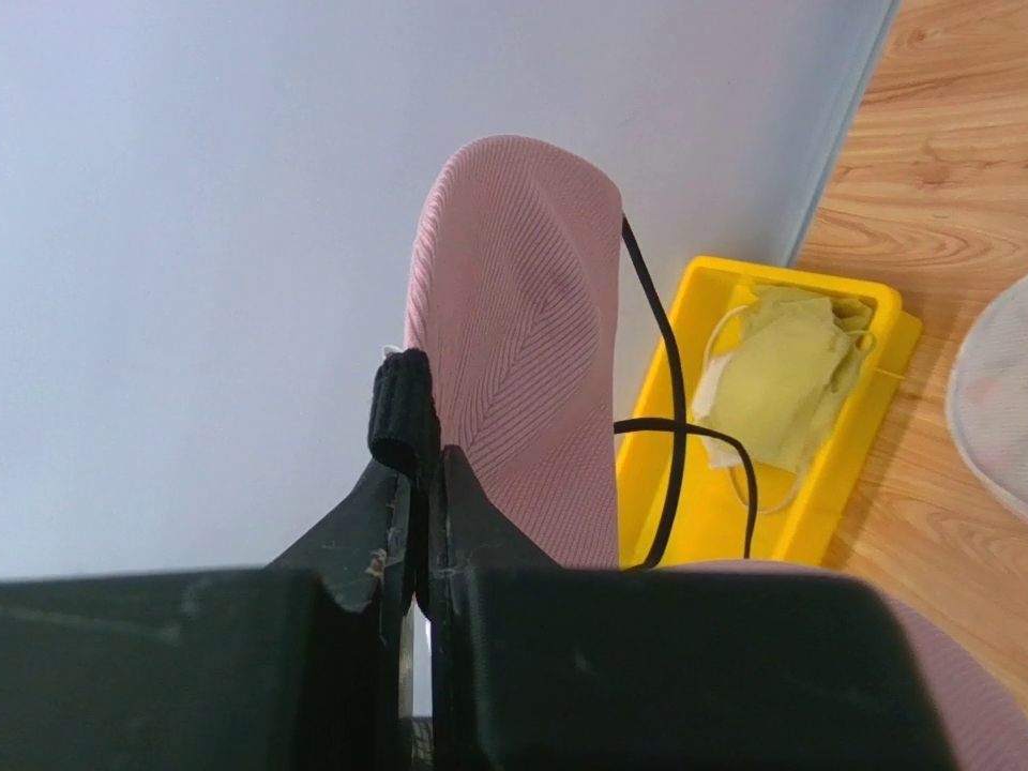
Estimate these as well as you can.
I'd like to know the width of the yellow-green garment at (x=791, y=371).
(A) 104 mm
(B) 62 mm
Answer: (A) 104 mm
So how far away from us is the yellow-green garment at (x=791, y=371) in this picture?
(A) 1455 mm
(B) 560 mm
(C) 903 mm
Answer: (B) 560 mm
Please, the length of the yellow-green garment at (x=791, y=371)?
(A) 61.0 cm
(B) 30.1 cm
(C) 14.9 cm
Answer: (C) 14.9 cm
